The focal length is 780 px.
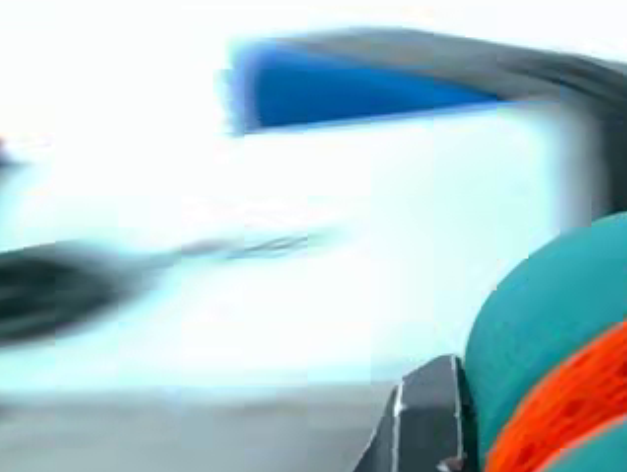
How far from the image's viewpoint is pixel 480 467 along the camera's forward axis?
0.067 metres

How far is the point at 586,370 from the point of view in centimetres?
6.4

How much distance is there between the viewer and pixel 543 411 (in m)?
0.065

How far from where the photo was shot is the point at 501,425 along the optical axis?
71 mm

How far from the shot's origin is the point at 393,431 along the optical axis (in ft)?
0.234

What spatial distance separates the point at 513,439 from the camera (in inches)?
2.61
